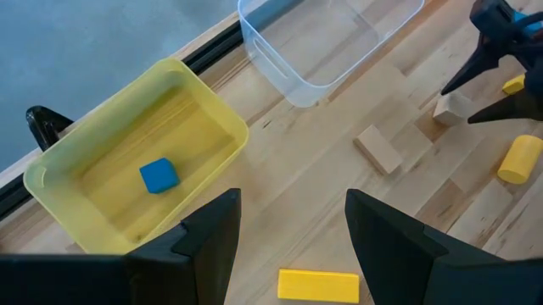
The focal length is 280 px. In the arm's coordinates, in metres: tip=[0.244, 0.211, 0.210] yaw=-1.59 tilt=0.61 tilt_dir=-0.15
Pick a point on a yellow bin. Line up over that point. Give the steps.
Yellow bin: pixel (204, 110)
Where the gripper would land: (265, 218)
Error right in the picture ≈ -0.079 m
Error up in the picture ≈ 0.131 m
Picture right, in the arm's axes = (cos(yaw), sin(yaw)) = (cos(-1.59), sin(-1.59)) = (-0.019, -1.000)
Picture up, in the arm's axes = (-sin(yaw), cos(yaw)) = (1.000, -0.019)
Move = error right × picture right + error up × picture up = -0.079 × (-0.019, -1.000) + 0.131 × (1.000, -0.019) = (0.133, 0.077) m
New position = tip + move = (0.244, 0.211) + (0.133, 0.077) = (0.377, 0.288) m
Length of the move = √(0.133² + 0.077²) = 0.154 m
Already lined up (within 0.02 m)? 0.154 ≥ 0.02, so no
